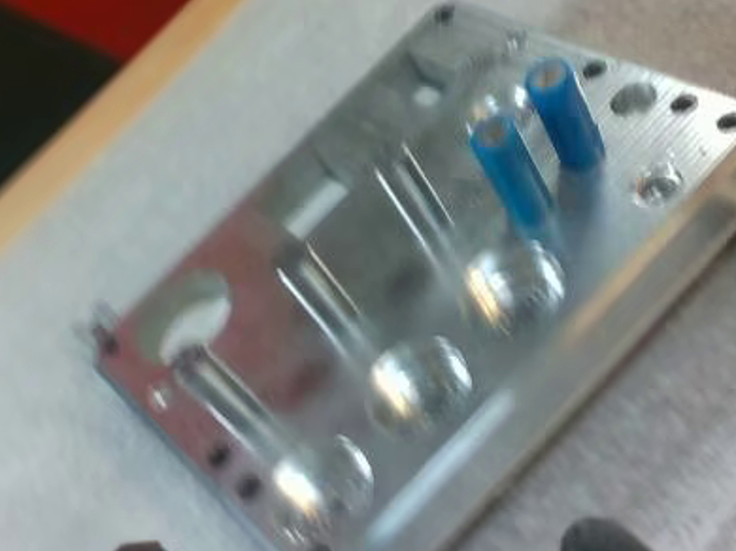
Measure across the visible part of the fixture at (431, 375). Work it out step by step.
Actual size: about 23.3 cm
Edge pixels: (263, 537), (724, 95)
Size in pixels = sqrt((724 - 263)^2 + (537 - 95)^2) = 639 px
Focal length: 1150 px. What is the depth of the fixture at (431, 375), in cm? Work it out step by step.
Depth = focal length * actual size / size in pixels = 1150 * 23.3 / 639 = 41.9 cm
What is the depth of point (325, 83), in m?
0.623
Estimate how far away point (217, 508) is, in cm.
48.3
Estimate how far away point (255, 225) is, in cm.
49.5
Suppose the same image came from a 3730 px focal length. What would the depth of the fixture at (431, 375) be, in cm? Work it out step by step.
Depth = focal length * actual size / size in pixels = 3730 * 23.3 / 639 = 136.0 cm
